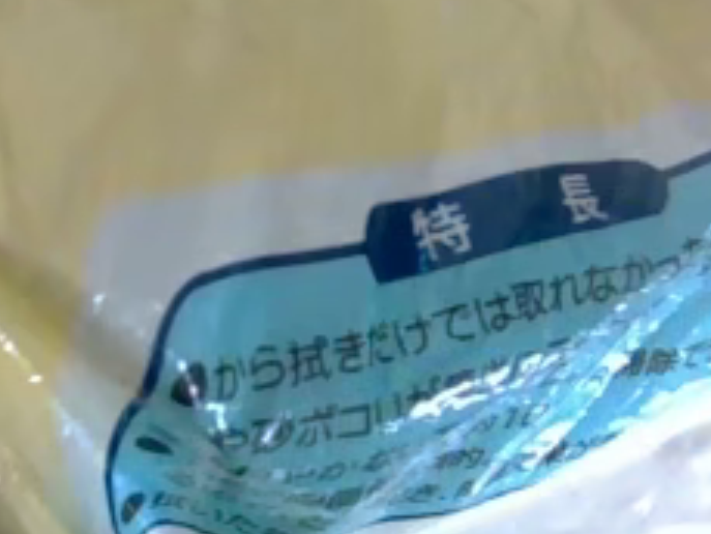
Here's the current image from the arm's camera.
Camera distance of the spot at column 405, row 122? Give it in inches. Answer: I'd say 3.5 in.
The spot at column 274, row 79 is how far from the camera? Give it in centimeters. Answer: I'd say 8.2 cm.
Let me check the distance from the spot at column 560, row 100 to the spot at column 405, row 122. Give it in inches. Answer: That's roughly 0.7 in.
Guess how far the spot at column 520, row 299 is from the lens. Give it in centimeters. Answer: Roughly 9.7 cm from the viewpoint.
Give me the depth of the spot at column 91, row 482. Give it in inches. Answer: 3.0 in from the camera.
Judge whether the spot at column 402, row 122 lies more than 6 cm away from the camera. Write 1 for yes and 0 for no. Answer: 1
